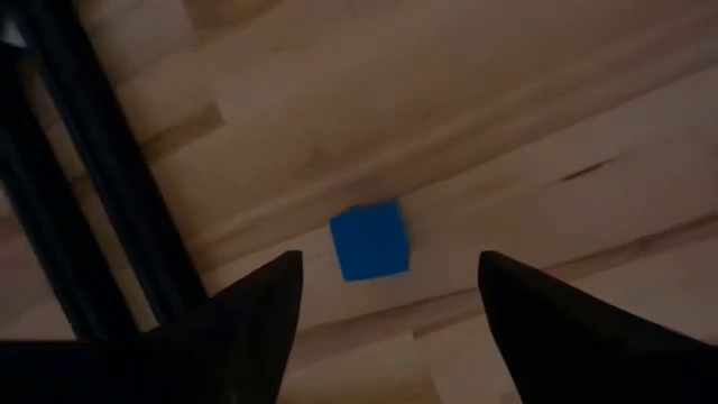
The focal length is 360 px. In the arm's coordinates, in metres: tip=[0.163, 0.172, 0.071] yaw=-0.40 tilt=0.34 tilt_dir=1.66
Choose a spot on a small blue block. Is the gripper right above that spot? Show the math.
Small blue block: at (370, 240)
Where the gripper would land: (403, 243)
Error right in the picture: about -0.014 m
Error up in the picture: about 0.000 m
Picture right, in the arm's axes = (cos(yaw), sin(yaw)) = (cos(-0.40), sin(-0.40)) = (0.921, -0.389)
Picture up, in the arm's axes = (-sin(yaw), cos(yaw)) = (0.389, 0.921)
Move = error right * picture right + error up * picture up = -0.014 * (0.921, -0.389) + 0.000 * (0.389, 0.921) = (-0.013, 0.005) m
Goal = tip + move = (0.163, 0.172) + (-0.013, 0.005) = (0.150, 0.177) m
Distance to move = sqrt((-0.013)^2 + 0.005^2) = 0.014 m
Lined up (within 0.02 m)? 0.014 < 0.02, so yes
